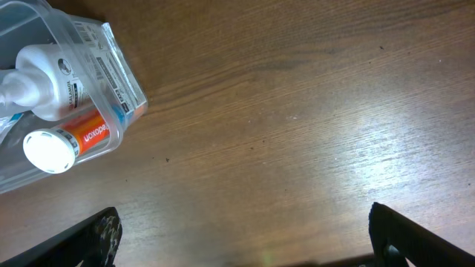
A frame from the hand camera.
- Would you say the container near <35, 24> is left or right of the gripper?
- Left.
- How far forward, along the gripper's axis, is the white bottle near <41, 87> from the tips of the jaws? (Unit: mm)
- 113 mm.
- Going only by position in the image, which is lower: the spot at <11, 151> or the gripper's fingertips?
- The gripper's fingertips.
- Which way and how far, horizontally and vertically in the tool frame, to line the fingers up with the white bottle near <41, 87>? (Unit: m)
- Left: 0.153 m; up: 0.025 m.
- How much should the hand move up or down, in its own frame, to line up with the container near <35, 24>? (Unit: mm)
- Up: 70 mm.
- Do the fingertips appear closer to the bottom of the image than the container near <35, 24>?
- Yes.
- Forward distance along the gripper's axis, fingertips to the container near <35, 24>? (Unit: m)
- 0.148 m.
